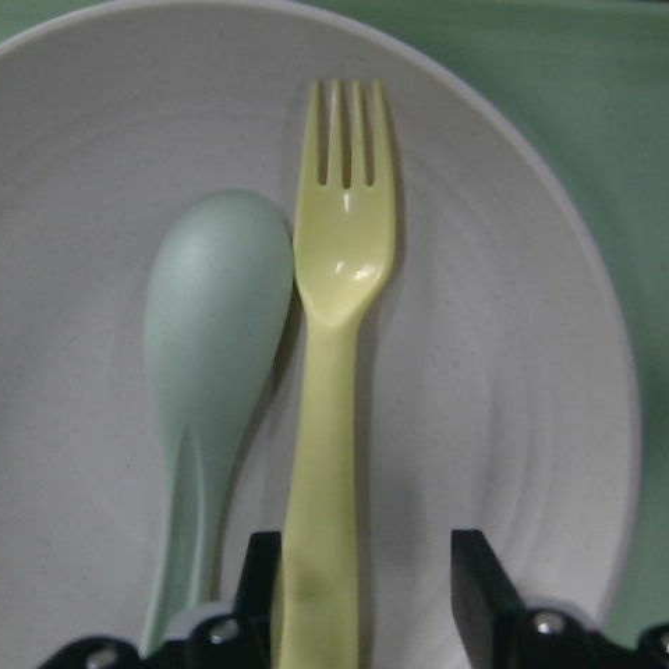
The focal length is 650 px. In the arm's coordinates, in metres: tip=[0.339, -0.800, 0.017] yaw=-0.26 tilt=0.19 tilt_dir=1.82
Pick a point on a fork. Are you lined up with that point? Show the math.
Fork: pixel (344, 229)
Where the gripper would land: (367, 562)
Error right in the image ≈ -0.002 m
Error up in the image ≈ 0.083 m
Image right, in the arm's axes = (cos(yaw), sin(yaw)) = (cos(-0.26), sin(-0.26)) = (0.966, -0.257)
Image up, in the arm's axes = (-sin(yaw), cos(yaw)) = (0.257, 0.966)
Move = error right × image right + error up × image up = -0.002 × (0.966, -0.257) + 0.083 × (0.257, 0.966) = (0.019, 0.081) m
Target = tip + move = (0.339, -0.800) + (0.019, 0.081) = (0.358, -0.719) m
Length of the move = √(0.019² + 0.081²) = 0.083 m
Lined up (within 0.02 m)? 0.083 ≥ 0.02, so no
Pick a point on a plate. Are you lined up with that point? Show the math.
Plate: pixel (28, 191)
Where the gripper would land: (367, 562)
Error right in the image ≈ -0.084 m
Error up in the image ≈ 0.098 m
Image right, in the arm's axes = (cos(yaw), sin(yaw)) = (cos(-0.26), sin(-0.26)) = (0.966, -0.257)
Image up, in the arm's axes = (-sin(yaw), cos(yaw)) = (0.257, 0.966)
Move = error right × image right + error up × image up = -0.084 × (0.966, -0.257) + 0.098 × (0.257, 0.966) = (-0.056, 0.116) m
Target = tip + move = (0.339, -0.800) + (-0.056, 0.116) = (0.283, -0.684) m
Length of the move = √((-0.056)² + 0.116²) = 0.129 m
Lined up (within 0.02 m)? 0.129 ≥ 0.02, so no
